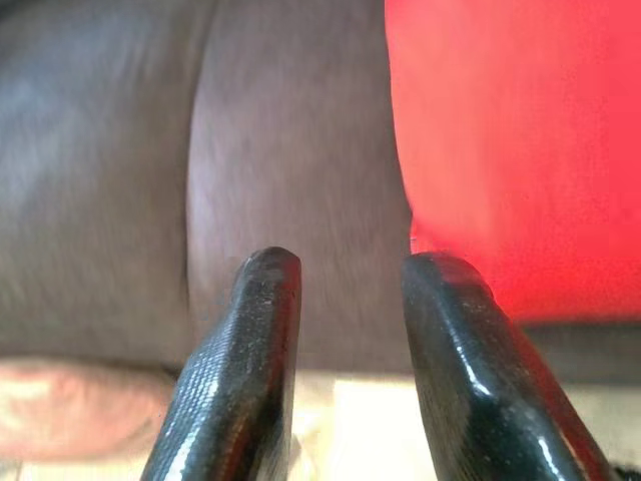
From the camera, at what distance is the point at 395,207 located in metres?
0.241

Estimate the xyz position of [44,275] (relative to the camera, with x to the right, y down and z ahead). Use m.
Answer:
(-0.231, 0.031, 0.336)

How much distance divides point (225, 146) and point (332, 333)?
6.14 inches

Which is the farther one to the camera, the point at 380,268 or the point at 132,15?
the point at 132,15

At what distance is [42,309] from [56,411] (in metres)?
0.189

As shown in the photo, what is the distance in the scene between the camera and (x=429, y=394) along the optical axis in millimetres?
75

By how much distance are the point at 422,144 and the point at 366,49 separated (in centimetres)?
11.0

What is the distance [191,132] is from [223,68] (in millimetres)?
60

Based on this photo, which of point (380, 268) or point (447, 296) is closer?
point (447, 296)

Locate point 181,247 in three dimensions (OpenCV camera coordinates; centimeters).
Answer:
(-11.0, 0.7, 31.4)

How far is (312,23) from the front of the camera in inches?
12.00

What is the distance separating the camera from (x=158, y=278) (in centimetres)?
31.6

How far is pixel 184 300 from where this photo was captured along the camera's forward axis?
0.313 meters

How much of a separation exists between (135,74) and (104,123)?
0.182 ft

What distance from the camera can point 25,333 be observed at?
0.367 metres

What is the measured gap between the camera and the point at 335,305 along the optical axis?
0.840ft

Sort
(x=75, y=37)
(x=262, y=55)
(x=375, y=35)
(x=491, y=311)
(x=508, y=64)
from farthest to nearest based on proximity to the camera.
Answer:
(x=75, y=37)
(x=262, y=55)
(x=375, y=35)
(x=508, y=64)
(x=491, y=311)

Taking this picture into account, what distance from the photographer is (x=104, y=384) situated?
50.8 cm

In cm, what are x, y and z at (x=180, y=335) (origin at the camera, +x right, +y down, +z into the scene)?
(-11.4, 7.8, 32.4)

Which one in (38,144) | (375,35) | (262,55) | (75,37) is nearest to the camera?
(375,35)

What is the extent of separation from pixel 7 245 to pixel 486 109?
1.265ft

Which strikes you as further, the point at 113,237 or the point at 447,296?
the point at 113,237

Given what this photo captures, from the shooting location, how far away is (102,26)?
1.359 feet
